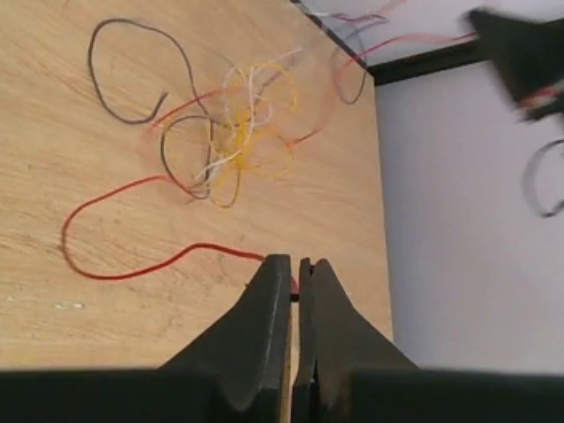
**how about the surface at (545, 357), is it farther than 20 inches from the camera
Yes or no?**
Yes.

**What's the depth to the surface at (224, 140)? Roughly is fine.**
From where the picture was taken, the surface at (224, 140) is about 25 inches away.

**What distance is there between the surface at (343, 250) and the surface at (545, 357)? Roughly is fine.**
The surface at (545, 357) lies at a distance from the surface at (343, 250) of about 14 inches.

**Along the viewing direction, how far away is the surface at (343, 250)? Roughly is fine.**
The distance from the camera to the surface at (343, 250) is 33 inches.

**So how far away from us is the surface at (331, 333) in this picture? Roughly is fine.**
The z-distance from the camera to the surface at (331, 333) is 4 inches.

